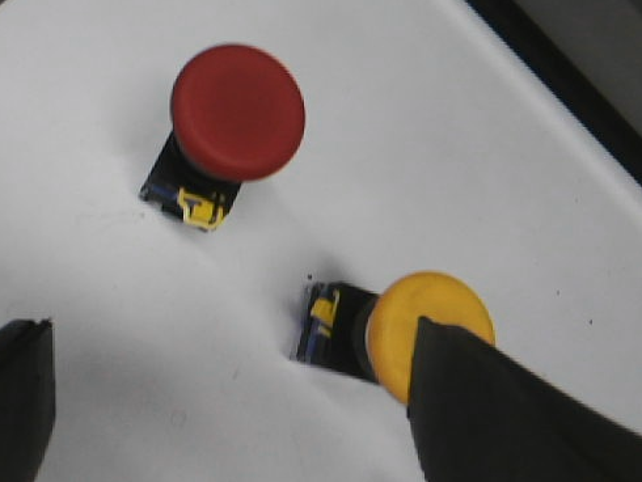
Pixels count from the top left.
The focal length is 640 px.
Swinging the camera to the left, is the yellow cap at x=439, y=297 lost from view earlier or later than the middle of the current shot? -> earlier
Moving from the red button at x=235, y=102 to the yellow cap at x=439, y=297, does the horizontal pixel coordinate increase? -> yes
